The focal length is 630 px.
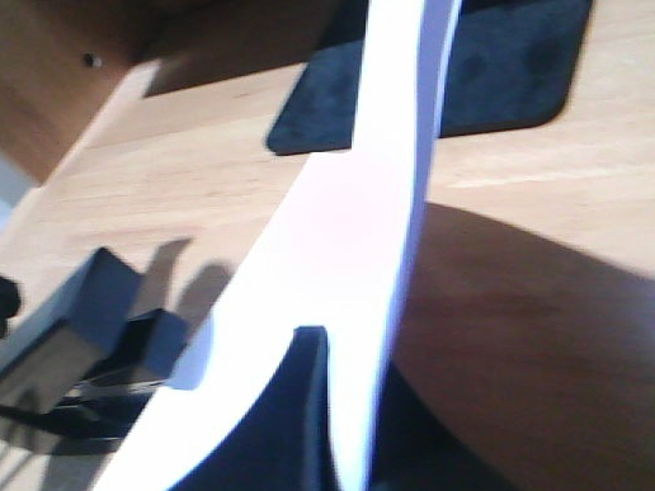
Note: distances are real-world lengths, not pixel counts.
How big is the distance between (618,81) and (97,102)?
1.427ft

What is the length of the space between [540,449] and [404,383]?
0.361 ft

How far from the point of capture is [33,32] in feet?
1.630

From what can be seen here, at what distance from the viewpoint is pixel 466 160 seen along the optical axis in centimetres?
28.5

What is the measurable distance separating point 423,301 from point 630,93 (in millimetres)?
123

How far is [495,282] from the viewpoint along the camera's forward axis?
22.7 centimetres

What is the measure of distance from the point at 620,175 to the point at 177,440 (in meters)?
0.186

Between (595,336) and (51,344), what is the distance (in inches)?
6.68

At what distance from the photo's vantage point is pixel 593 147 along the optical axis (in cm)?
25.2

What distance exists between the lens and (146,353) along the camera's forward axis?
0.726ft

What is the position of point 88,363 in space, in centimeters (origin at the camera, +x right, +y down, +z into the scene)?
(-7.8, 3.8, 20.9)

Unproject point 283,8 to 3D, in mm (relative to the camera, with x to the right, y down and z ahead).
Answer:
(-36, -194, 507)

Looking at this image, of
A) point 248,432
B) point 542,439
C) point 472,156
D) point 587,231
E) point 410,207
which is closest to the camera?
point 248,432

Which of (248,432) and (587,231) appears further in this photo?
(587,231)

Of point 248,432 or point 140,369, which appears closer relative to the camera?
point 248,432

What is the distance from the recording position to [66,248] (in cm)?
44.8

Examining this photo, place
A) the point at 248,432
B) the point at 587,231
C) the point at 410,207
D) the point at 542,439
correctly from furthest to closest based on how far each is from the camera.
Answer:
the point at 587,231, the point at 542,439, the point at 410,207, the point at 248,432

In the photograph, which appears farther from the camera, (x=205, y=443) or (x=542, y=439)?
(x=205, y=443)

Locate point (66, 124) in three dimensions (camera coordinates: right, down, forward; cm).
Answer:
(-21.8, -10.1, 52.8)

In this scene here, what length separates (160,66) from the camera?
55.8cm

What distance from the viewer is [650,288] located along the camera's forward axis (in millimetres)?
198

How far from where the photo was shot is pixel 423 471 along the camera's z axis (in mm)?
73

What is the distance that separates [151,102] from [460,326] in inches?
15.14
